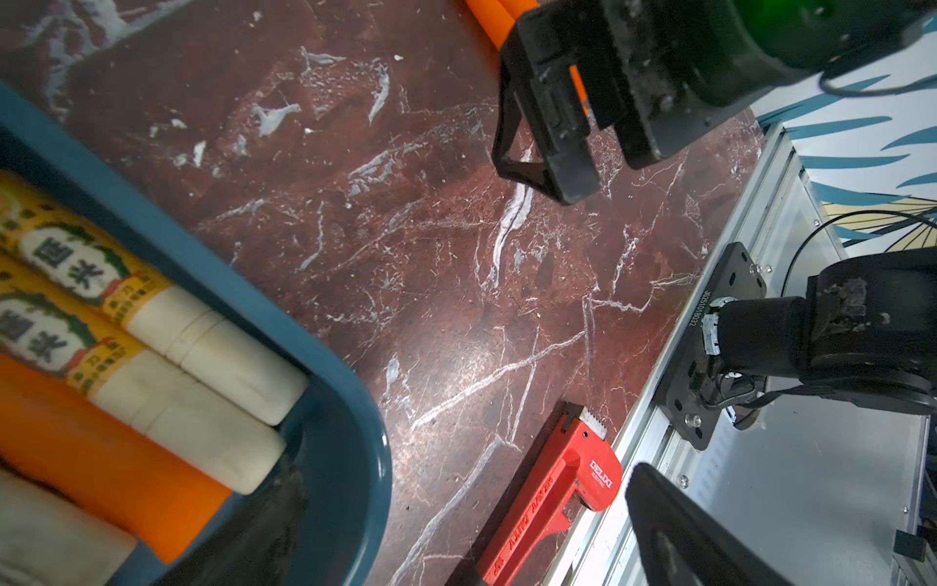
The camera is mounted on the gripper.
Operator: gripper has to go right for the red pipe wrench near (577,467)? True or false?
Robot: True
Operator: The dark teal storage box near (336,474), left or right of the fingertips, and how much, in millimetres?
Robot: Left 53 mm
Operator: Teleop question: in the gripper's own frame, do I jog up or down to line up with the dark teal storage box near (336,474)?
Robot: Down
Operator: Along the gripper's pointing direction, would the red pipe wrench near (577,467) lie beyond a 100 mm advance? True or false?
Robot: False
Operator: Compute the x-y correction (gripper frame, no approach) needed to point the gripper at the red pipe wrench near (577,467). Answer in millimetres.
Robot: Right 73 mm, down 105 mm
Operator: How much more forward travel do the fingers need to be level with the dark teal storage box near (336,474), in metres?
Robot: Around 0.025 m
